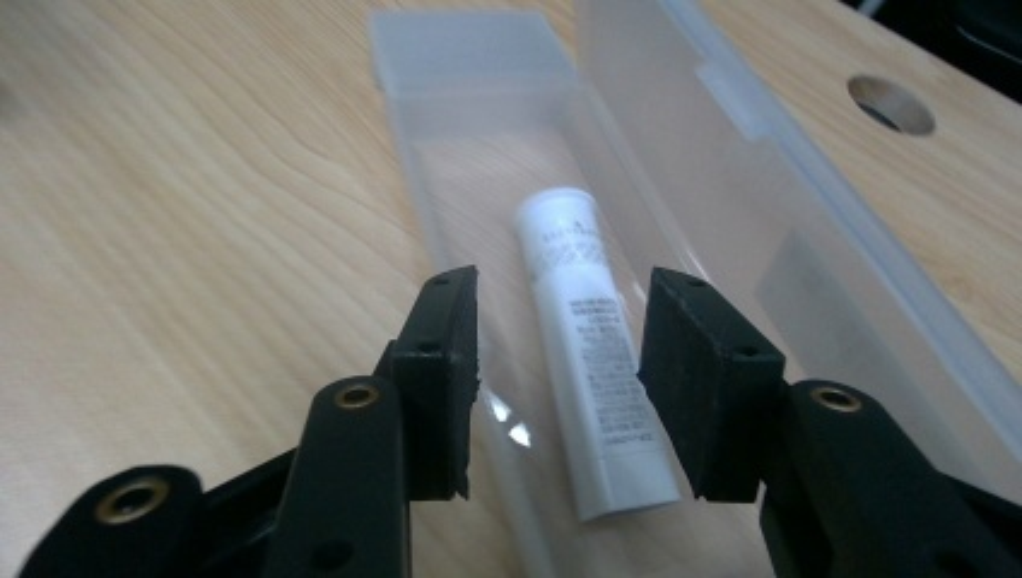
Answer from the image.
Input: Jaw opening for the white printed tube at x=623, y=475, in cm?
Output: 2.3 cm or so.
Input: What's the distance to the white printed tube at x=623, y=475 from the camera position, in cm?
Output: It's roughly 12.6 cm from the lens.
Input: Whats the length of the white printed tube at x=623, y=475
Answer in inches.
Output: 3.8 in end to end.
